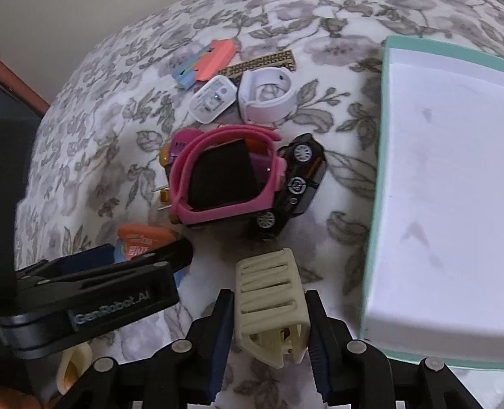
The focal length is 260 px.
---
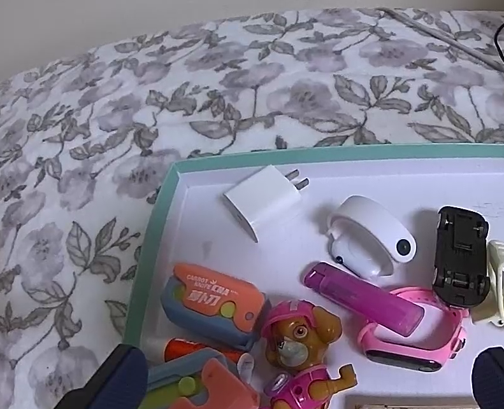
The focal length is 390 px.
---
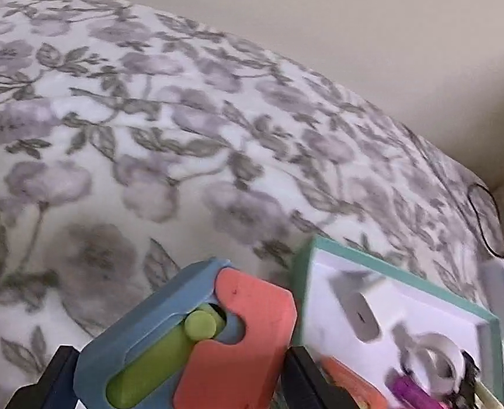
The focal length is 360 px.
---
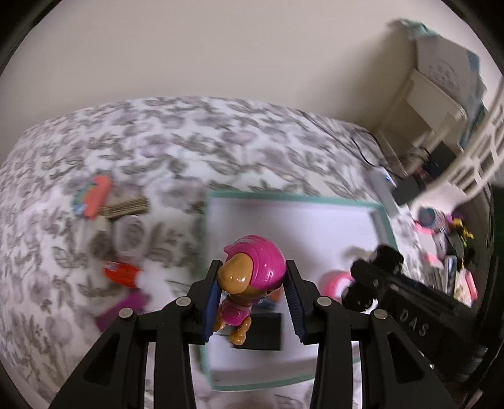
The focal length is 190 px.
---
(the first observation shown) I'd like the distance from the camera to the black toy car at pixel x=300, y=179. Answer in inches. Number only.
5.8
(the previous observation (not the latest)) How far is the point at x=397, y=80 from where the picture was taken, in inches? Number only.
20.2
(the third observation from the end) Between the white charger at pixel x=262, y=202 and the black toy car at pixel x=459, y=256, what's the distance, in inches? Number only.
5.3
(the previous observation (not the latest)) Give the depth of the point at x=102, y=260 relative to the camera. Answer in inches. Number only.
8.7
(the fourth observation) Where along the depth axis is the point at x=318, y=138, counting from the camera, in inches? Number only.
15.2
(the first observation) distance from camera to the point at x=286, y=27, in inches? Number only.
10.2
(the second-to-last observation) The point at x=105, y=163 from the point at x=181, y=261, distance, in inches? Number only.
3.9
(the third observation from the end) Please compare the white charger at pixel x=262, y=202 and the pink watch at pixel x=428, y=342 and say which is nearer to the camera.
pink watch
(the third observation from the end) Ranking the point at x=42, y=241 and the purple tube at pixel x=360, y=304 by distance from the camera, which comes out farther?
point at x=42, y=241
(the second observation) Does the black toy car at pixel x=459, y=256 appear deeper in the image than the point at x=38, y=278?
no
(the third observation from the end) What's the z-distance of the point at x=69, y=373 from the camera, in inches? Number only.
10.0
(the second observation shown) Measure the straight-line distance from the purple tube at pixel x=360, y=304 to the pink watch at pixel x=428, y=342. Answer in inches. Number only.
2.0
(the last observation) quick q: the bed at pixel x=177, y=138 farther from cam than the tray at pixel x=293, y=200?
yes
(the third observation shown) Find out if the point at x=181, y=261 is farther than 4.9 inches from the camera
yes
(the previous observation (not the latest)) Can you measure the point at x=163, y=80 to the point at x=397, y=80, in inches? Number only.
14.5
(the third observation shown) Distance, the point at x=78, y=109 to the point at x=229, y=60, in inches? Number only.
8.2
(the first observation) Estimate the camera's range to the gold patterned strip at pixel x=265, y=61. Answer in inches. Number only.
8.8
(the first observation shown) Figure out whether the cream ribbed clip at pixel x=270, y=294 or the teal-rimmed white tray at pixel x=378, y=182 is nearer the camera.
cream ribbed clip
